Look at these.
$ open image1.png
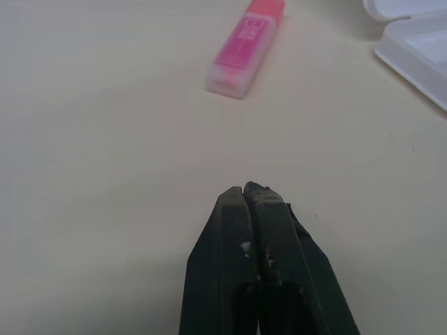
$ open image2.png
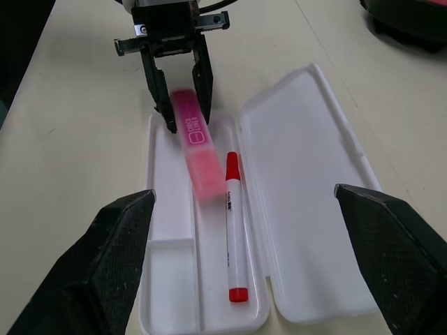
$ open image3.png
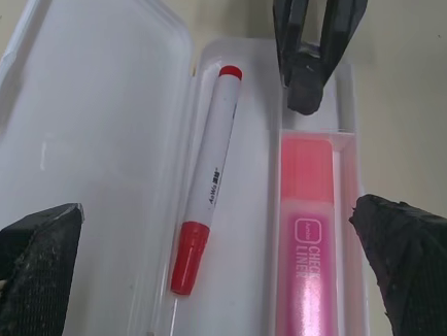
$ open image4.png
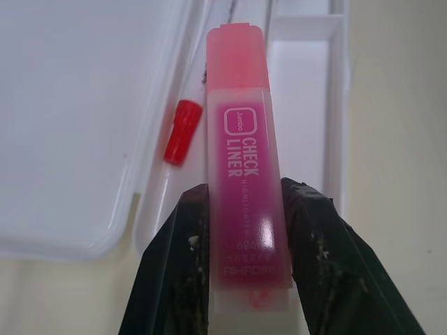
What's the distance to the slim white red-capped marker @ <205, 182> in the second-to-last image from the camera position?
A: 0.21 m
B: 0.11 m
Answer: A
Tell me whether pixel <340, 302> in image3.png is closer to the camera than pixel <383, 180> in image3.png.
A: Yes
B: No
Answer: A
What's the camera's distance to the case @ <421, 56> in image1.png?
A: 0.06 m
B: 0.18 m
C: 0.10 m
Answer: B
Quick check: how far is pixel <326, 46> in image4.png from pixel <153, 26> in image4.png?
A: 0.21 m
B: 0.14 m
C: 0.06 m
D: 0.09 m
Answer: D
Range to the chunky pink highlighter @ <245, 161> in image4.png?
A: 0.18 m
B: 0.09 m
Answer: B
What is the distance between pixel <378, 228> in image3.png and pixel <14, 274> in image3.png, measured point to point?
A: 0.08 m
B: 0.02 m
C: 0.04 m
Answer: A
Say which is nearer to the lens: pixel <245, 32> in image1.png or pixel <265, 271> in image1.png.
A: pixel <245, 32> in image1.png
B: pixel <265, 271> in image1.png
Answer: B
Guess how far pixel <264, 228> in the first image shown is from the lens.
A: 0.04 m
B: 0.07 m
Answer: B
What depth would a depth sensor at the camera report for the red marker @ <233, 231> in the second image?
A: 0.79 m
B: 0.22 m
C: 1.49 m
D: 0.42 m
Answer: B
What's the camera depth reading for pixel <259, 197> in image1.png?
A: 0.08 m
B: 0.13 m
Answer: A
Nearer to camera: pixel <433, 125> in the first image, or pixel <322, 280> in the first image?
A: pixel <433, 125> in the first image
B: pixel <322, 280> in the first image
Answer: B
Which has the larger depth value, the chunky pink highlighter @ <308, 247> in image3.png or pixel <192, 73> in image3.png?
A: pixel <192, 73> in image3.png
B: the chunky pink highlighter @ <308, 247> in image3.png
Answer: A
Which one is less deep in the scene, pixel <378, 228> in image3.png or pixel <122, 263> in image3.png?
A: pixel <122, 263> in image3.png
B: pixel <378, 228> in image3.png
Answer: B
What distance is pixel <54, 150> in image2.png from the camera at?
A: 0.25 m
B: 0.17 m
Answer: A
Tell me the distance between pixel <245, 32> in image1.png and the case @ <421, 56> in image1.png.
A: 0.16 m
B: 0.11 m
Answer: B
